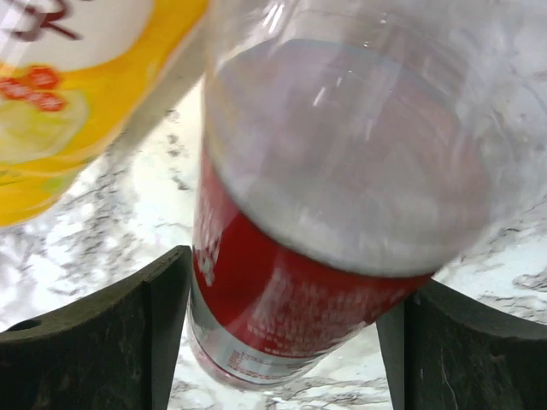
> For this image, is the camera closer to the point at (220,119) or not, when compared with the point at (91,38)? Answer yes or no.
No
> which is deeper the point at (444,330) or the point at (285,42)
point at (285,42)
> For this photo, is the point at (452,160) or the point at (238,155) closer to the camera?
point at (452,160)
> Give me the depth of the point at (349,91). Measure in m. Leave out the unit.
0.129
> Any idea how far the point at (285,42) is from the point at (444,330), in m? Leave out the unit.
0.102
